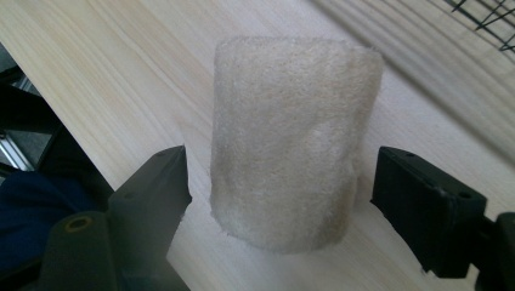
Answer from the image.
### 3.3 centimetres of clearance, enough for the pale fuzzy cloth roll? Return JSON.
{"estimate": false}

